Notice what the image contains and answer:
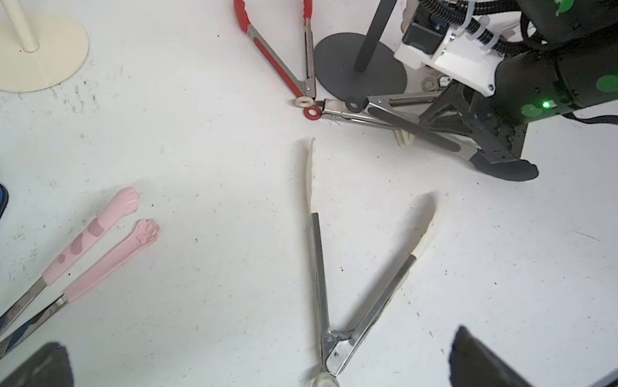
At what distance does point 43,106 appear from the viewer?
1.352 ft

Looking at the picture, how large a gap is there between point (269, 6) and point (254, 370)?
1.566 ft

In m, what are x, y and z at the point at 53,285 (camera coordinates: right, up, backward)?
(-0.234, -0.078, -0.339)

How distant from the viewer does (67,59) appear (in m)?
0.45

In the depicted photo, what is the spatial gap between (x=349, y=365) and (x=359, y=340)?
0.02m

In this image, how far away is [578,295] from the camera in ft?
1.54

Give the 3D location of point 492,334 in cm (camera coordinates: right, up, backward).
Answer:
(17.5, -12.5, -42.5)

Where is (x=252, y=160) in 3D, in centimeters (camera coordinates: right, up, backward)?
(-6.8, 3.7, -44.7)

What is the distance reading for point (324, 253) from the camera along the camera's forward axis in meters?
0.42

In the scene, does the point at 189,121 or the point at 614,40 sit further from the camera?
the point at 189,121

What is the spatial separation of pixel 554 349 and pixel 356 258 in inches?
8.11

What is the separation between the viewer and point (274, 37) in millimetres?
550

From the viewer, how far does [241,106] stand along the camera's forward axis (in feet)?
1.57

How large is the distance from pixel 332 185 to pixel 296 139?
0.228ft

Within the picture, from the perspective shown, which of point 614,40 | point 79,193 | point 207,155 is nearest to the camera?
point 614,40

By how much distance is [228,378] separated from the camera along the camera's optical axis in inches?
13.62

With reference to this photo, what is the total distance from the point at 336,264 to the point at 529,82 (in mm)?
231

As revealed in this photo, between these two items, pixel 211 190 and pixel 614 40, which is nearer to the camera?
pixel 614 40

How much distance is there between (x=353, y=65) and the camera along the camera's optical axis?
552mm

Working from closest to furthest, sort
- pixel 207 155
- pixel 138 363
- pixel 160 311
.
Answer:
pixel 138 363, pixel 160 311, pixel 207 155

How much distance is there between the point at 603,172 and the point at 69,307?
65.3 cm

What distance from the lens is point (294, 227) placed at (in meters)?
0.42

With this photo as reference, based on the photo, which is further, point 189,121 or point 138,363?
point 189,121
